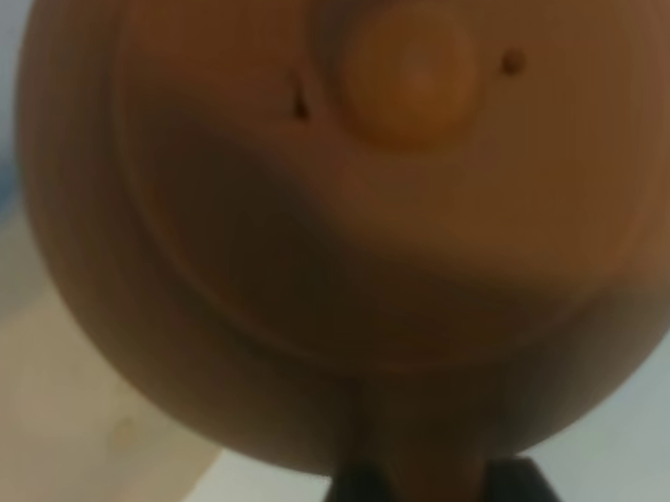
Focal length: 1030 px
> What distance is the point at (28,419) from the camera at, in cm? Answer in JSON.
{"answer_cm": 22.4}
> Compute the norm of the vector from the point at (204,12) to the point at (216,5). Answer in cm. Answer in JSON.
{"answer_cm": 0.2}
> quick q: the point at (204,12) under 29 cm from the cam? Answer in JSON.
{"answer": true}
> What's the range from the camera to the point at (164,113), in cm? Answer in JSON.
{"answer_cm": 13.0}
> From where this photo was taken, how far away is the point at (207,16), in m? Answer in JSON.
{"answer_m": 0.131}
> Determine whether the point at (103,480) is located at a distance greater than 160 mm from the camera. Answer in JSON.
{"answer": true}
